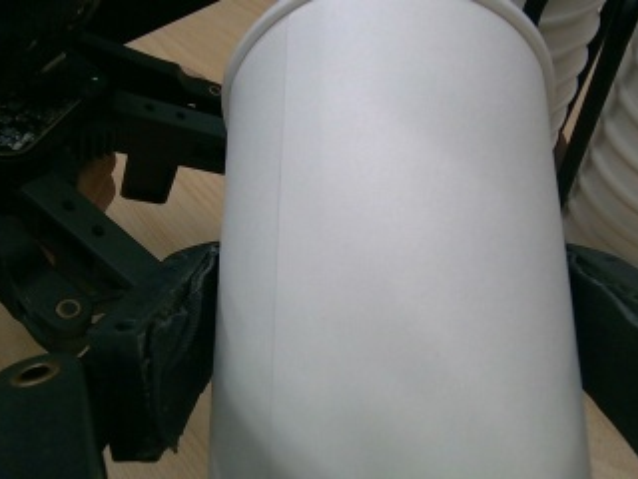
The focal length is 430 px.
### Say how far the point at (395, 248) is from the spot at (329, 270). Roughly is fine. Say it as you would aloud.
one centimetre

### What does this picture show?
A plain white paper cup fills the middle of the view between the dark jaws of a gripper, with a light wooden surface below and white ribbed objects behind it on the right.

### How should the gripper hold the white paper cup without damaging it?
Squeeze it gently from both sides, using just enough force to keep it from slipping, so its wall doesn't get crushed.

